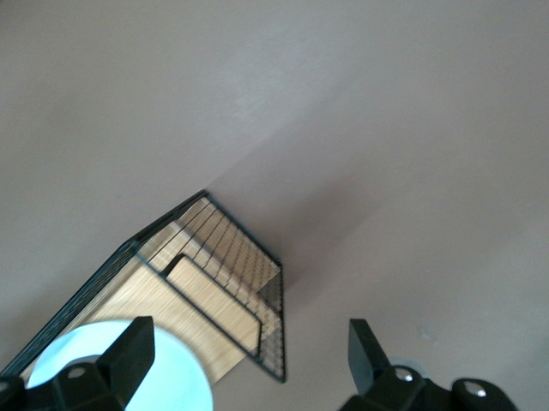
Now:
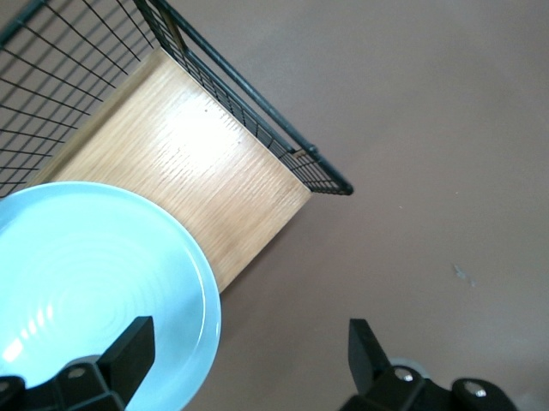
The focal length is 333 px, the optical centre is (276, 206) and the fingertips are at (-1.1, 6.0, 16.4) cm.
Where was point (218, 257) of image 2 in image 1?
[213, 361]
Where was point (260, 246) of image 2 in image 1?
[241, 357]
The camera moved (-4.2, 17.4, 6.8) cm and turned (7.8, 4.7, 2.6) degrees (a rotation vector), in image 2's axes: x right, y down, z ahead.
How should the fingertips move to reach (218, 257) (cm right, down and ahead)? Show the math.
In image 1: (213, 361)
Lens distortion: small
Without the rotation = (213, 361) rotated by (-7.8, -4.7, -2.6) degrees = (187, 428)
Disparity in y = 428 - 257 = 171 px
Pixels from centre = 428 - 206 = 222 px
Depth = (focal length * move down - pixels from centre * move ahead) / disparity = (333 * 17.4 - 222 * 6.8) / 171 = (5794.2 - 1509.6) / 171 = 4284.6 / 171 = 25.1 cm
Right of the camera = (x - centre x) * depth / focal length = (218 - 276) * 25.1 / 333 = -4.4 cm
Down from the camera = (y - centre y) * depth / focal length = (257 - 206) * 25.1 / 333 = 3.8 cm
From the fingertips = (right, down, depth) - fingertips = (-4.4, 3.8, 25.1) - (-1.1, 6.0, 16.4) = (-3.3, -2.2, 8.7) cm
Would the fingertips close on that exact spot? no
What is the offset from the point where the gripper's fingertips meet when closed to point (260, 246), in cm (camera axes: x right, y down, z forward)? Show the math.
In image 1: (241, 357)
Lens distortion: small
Without the rotation = (241, 357) rotated by (-7.8, -4.7, -2.6) degrees = (218, 420)
Disparity in y = 420 - 246 = 174 px
Pixels from centre = 420 - 206 = 214 px
Depth = (focal length * move down - pixels from centre * move ahead) / disparity = (333 * 17.4 - 214 * 6.8) / 174 = (5794.2 - 1455.2) / 174 = 4339 / 174 = 24.9 cm
Right of the camera = (x - centre x) * depth / focal length = (260 - 276) * 24.9 / 333 = -1.2 cm
Down from the camera = (y - centre y) * depth / focal length = (246 - 206) * 24.9 / 333 = 3.0 cm
From the fingertips = (right, down, depth) - fingertips = (-1.2, 3.0, 24.9) - (-1.1, 6.0, 16.4) = (-0.1, -3.0, 8.5) cm
Would the fingertips close on that exact spot? no
